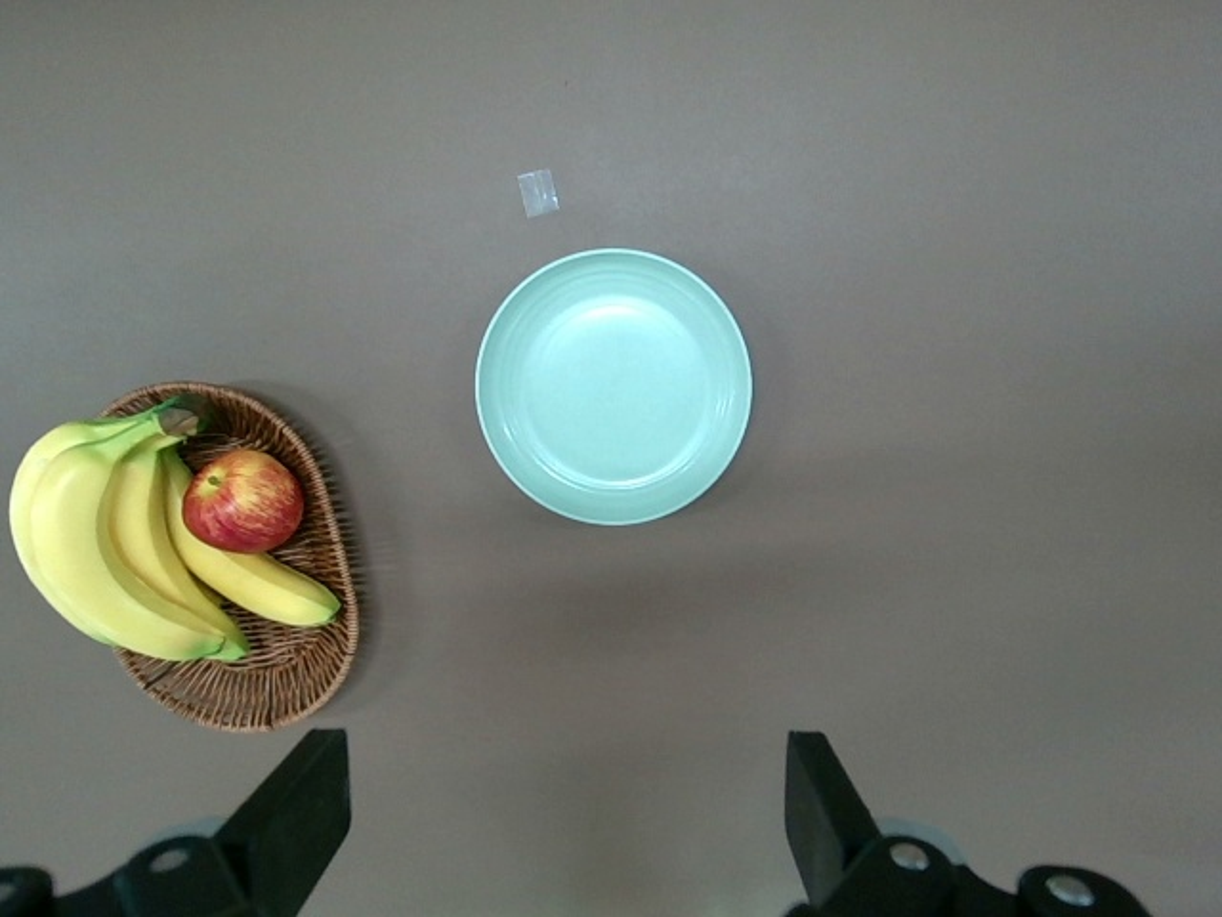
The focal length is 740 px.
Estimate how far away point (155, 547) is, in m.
0.518
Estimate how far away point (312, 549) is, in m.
0.576
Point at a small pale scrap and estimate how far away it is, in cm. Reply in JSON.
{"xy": [537, 186], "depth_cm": 52.7}
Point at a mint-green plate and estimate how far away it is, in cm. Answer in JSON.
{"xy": [613, 371], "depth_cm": 54.5}
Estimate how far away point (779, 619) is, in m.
0.578
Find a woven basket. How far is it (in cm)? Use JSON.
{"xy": [294, 669], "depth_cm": 59.4}
